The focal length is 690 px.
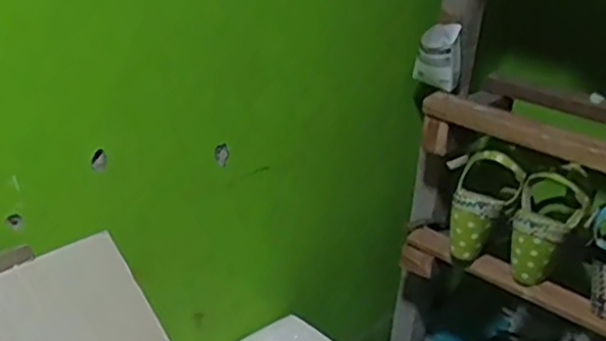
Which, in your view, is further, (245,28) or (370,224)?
(370,224)

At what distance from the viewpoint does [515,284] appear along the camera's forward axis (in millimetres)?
875

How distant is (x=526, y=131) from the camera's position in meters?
0.81

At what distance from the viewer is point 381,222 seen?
3.526ft

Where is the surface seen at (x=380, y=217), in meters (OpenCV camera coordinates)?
(0.120, 0.074, 1.071)

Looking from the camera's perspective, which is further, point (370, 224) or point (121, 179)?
point (370, 224)

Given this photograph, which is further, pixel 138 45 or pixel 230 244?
pixel 230 244

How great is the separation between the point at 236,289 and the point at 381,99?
342 millimetres

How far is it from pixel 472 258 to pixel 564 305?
4.85 inches

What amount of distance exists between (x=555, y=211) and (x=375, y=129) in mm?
288

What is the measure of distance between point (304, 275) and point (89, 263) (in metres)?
0.40

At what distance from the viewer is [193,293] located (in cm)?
79.6

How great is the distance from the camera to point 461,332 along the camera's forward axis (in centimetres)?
125.8

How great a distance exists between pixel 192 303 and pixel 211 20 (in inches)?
12.82

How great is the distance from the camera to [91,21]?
1.973ft

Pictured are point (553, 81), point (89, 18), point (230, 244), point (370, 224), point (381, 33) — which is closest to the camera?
point (89, 18)

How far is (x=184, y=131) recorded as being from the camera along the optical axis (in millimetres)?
718

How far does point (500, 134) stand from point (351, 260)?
0.31 meters

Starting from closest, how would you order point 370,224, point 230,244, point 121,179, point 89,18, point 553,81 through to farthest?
point 89,18 → point 121,179 → point 230,244 → point 370,224 → point 553,81

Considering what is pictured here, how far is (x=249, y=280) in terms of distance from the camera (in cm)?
85.1

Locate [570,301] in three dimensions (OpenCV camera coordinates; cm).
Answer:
(32.6, 16.0, 84.5)

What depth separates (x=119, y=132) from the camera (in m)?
0.68

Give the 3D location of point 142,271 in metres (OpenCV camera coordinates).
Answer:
(-0.176, 0.110, 0.753)
